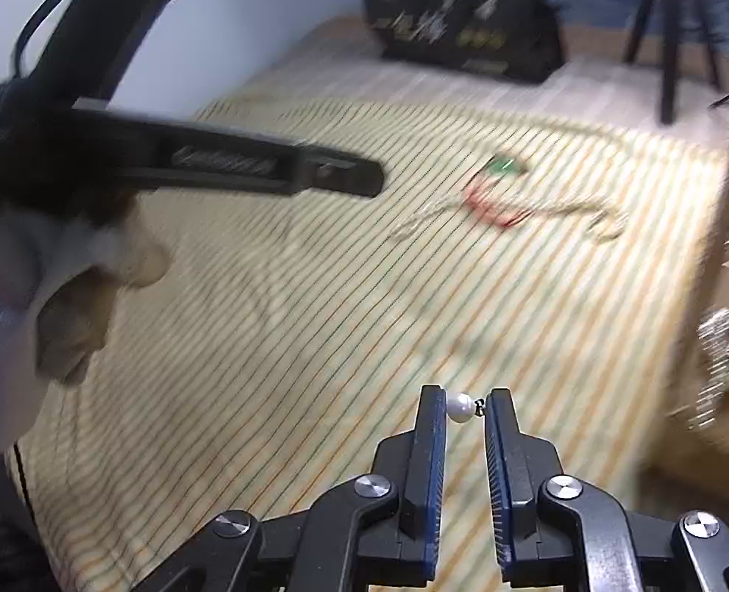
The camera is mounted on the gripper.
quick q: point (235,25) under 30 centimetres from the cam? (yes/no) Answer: no
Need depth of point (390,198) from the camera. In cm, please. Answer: Roughly 31.6 centimetres from the viewpoint.
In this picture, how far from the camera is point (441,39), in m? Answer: Close to 0.412 metres.
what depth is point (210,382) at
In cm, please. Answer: 25.8 centimetres.
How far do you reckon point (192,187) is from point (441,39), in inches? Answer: approx 15.6 inches
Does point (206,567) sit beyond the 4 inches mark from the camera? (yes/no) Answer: no
